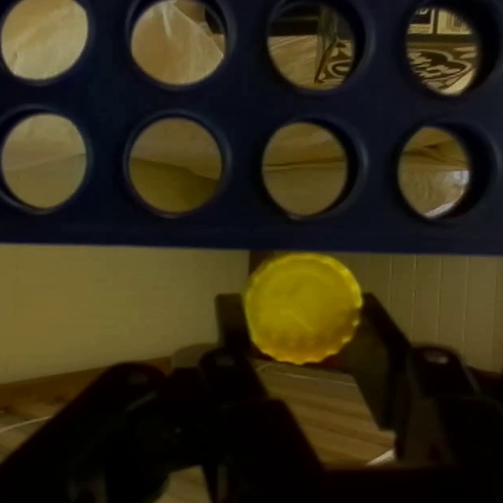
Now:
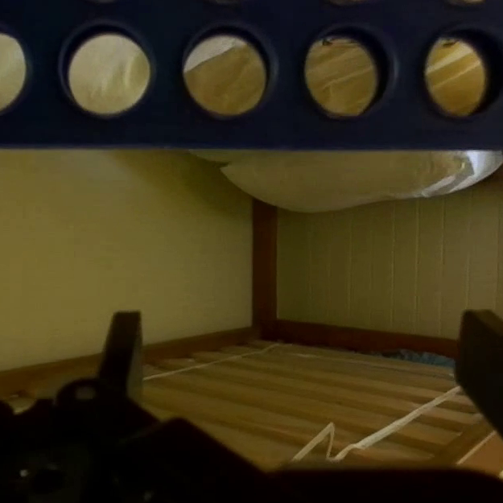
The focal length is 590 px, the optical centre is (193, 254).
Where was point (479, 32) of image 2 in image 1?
[461, 126]
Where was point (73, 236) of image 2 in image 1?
[66, 250]
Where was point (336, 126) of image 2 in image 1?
[296, 227]
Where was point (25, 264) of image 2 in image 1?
[16, 277]
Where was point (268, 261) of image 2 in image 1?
hidden
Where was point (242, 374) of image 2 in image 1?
hidden
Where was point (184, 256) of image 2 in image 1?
[179, 271]
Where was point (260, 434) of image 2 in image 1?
hidden
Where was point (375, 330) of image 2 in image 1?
hidden
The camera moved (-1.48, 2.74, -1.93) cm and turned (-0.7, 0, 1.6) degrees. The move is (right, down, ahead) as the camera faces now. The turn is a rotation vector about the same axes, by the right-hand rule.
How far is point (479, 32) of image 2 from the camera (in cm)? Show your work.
In image 1: (461, 126)
Lens distortion: small
With the camera's turn undone = (461, 126) rotated by (0.7, 0, -1.6) degrees = (458, 111)
Parallax in y = 111 − 32 = 79 px
Pixels from centre = 111 − 254 = -143 px
Depth = (focal length × move down − pixels from centre × move ahead) ÷ parallax = (590 × 2.74 − (-143) × (-1.93)) ÷ 79 = (1616.6 − 275.99) ÷ 79 = 1340.61 ÷ 79 = 17.0 cm
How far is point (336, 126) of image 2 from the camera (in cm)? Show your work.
In image 1: (296, 227)
Lens distortion: small
With the camera's turn undone = (296, 227) rotated by (0.7, 0, -1.6) degrees = (295, 217)
Parallax in y = 217 − 126 = 91 px
Pixels from centre = 217 − 254 = -37 px
Depth = (focal length × move down − pixels from centre × move ahead) ÷ parallax = (590 × 2.74 − (-37) × (-1.93)) ÷ 91 = (1616.6 − 71.41) ÷ 91 = 1545.19 ÷ 91 = 17.0 cm
